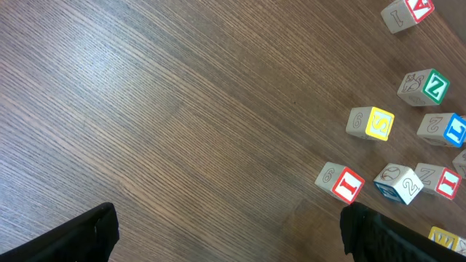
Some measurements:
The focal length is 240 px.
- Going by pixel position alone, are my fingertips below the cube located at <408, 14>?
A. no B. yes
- B
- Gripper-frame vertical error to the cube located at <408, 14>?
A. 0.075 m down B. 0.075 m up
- B
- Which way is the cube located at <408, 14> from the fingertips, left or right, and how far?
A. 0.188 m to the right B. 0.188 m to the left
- A
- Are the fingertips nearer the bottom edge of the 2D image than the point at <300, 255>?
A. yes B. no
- B
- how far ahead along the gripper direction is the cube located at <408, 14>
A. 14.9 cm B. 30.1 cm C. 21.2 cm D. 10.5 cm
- C
